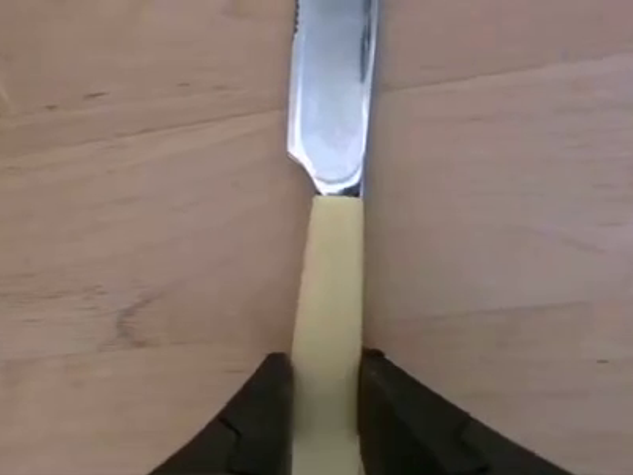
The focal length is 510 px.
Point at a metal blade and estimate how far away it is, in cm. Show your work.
Position in the image: (337, 22)
Edges: (290, 93), (369, 99)
Span in the image = √((369 − 290)² + (99 − 93)²) = 79 px
Real span ≈ 1.4 cm
Distance from the camera = focal length × real span ÷ span in the image = 510 × 1.4 ÷ 79 = 9.0 cm
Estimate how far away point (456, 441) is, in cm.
6.7
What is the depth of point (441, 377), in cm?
10.2
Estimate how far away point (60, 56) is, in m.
0.102
